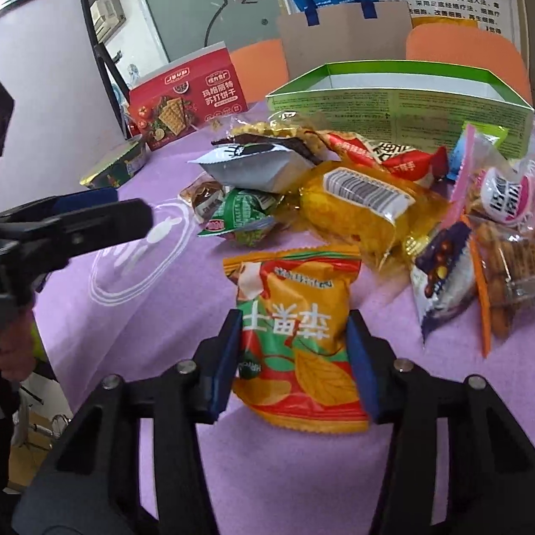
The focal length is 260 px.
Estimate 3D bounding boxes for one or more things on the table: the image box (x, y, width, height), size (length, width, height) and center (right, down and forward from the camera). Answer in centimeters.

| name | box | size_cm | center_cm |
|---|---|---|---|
| dark blue candy packet | [411, 221, 65, 121] | [3.1, 3.1, 5.1] | [7.8, 0.7, 10.1] |

